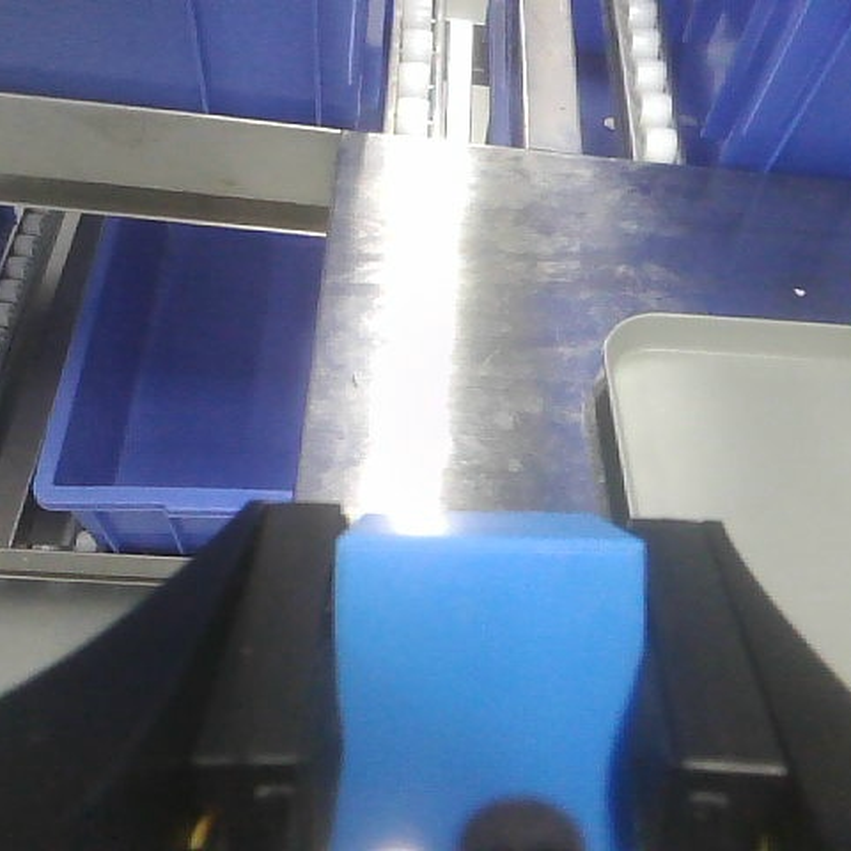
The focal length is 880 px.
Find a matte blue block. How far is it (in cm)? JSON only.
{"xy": [490, 630], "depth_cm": 9.5}
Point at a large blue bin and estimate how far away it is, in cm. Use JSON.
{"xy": [281, 61], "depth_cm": 48.0}
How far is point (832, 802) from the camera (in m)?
0.07
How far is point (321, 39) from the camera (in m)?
0.47
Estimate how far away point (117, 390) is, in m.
0.96
